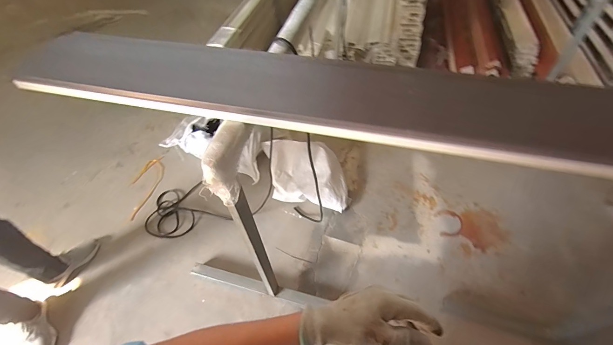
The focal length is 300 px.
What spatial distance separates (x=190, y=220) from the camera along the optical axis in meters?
1.606

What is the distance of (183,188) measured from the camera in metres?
1.779

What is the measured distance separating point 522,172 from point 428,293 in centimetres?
90.8

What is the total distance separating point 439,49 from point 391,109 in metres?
1.754

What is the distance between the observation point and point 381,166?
1740 millimetres

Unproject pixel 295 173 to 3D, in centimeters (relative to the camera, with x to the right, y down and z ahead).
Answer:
(-6.0, 0.4, 162.1)

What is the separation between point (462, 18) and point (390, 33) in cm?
78.7

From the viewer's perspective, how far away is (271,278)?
108.7cm

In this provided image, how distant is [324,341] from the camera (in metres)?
0.327

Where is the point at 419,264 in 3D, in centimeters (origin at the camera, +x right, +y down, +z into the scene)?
(53.6, 43.5, 139.7)

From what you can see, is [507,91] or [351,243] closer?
[507,91]

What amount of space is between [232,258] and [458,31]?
2129mm

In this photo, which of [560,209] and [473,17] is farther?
[473,17]

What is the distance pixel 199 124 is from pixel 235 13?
695 millimetres

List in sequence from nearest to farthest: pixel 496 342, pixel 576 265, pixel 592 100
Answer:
pixel 592 100 < pixel 496 342 < pixel 576 265

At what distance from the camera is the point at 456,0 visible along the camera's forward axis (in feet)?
7.137

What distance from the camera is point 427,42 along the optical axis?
2.124m

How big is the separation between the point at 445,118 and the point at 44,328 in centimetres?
178.6

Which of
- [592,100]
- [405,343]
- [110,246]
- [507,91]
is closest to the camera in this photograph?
[405,343]

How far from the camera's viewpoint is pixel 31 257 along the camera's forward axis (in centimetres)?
130.8

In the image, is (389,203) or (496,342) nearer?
(496,342)

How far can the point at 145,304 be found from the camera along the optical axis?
1.352 meters

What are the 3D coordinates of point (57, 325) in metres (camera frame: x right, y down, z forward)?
(-1.118, 0.684, 1.326)
